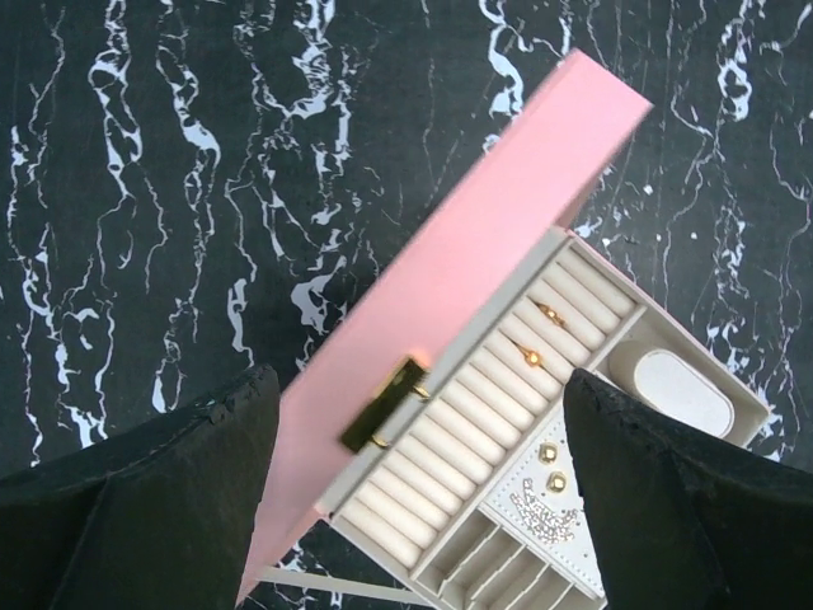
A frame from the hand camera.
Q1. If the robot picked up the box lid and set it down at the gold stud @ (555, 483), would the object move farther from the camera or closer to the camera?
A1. Farther.

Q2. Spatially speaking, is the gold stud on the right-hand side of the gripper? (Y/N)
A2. Y.

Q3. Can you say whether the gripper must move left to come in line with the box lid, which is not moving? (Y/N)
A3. N.

